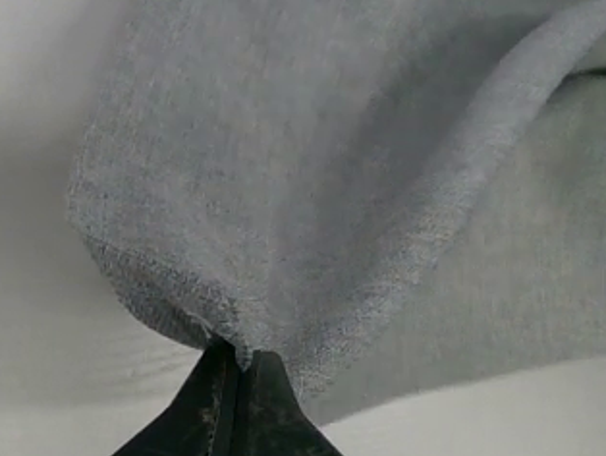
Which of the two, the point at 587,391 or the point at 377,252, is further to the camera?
the point at 587,391

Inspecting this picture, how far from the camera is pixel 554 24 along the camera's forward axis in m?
0.319

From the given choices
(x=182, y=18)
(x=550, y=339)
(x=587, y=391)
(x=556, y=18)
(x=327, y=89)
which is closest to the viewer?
(x=182, y=18)

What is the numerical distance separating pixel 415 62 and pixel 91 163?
13.3 centimetres

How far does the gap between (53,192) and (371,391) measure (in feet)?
0.503

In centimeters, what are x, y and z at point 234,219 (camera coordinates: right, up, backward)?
(-2.5, 0.3, -27.0)

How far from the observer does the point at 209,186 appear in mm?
267

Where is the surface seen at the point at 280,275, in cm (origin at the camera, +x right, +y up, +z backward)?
(-0.8, -1.8, -28.1)

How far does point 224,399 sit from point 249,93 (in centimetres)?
17.9

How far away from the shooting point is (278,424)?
98 mm

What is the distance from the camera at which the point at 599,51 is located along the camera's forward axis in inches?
13.01

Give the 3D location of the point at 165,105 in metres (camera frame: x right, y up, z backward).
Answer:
(-0.047, 0.042, -0.260)

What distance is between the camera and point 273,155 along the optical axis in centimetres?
27.8

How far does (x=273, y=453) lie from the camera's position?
88 millimetres

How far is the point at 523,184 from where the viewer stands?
0.331 meters

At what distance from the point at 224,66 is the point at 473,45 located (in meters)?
0.107

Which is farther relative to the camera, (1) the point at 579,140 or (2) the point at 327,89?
(1) the point at 579,140

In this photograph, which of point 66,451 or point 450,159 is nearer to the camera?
point 66,451

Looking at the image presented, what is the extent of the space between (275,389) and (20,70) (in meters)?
0.180

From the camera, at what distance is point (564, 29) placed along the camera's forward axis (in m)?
0.316

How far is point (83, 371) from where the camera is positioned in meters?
0.269

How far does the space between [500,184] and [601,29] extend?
0.244ft

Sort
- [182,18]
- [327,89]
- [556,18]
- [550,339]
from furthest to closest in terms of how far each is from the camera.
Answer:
[550,339] > [556,18] > [327,89] > [182,18]
